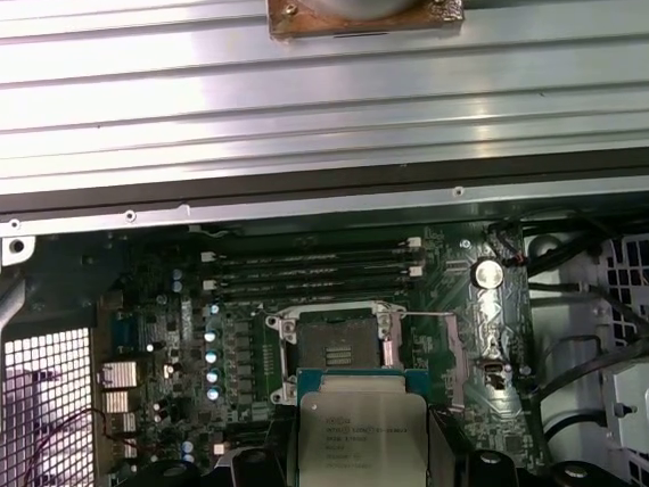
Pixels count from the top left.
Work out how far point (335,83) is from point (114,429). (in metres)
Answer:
approximately 0.306 metres
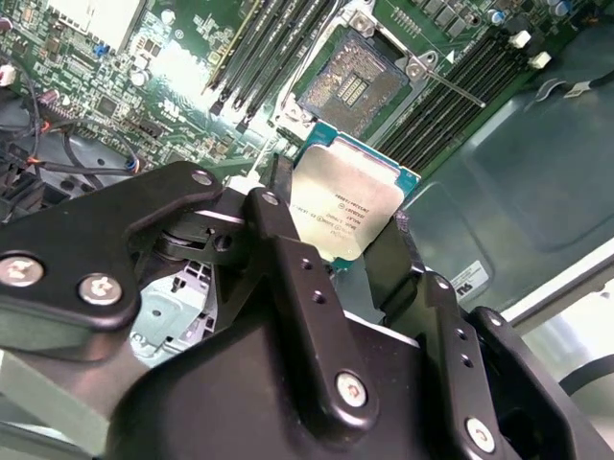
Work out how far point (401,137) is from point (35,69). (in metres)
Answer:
approximately 0.256 metres
